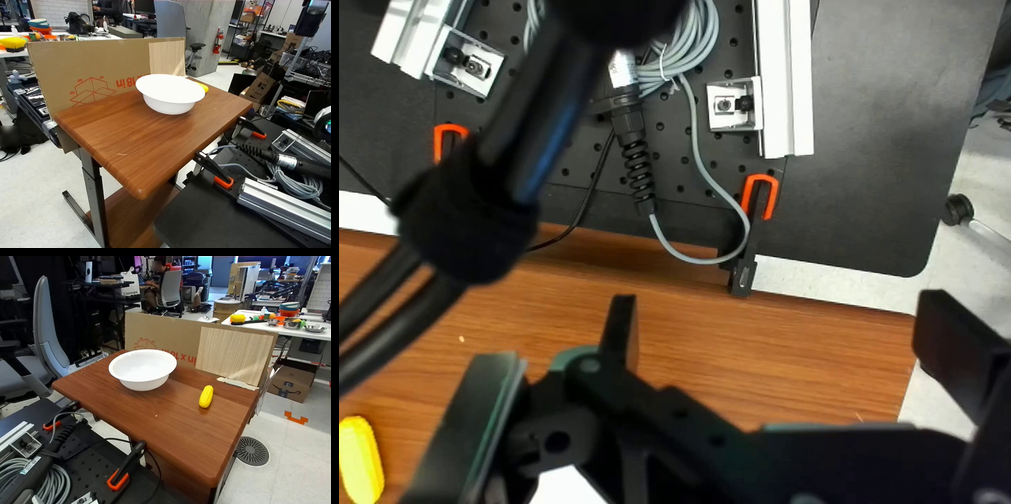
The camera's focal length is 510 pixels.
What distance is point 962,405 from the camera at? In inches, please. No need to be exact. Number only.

5

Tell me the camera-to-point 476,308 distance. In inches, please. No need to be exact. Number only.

18

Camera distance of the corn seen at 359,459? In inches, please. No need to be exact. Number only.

18

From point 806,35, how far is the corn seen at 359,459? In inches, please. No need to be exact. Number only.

21

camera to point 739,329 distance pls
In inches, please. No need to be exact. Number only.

18

